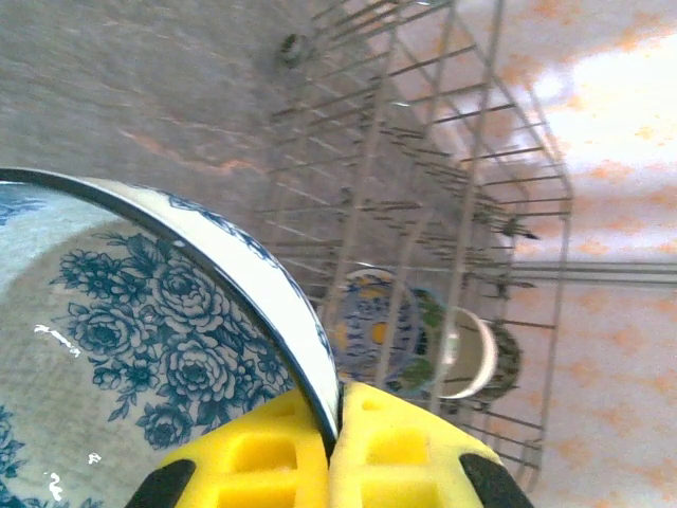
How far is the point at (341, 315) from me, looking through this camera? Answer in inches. 18.8
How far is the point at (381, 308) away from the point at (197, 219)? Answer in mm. 400
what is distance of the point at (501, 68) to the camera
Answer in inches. 20.7
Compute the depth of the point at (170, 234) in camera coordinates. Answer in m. 0.068
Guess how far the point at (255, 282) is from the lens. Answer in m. 0.076
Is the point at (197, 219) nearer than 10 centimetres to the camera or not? yes
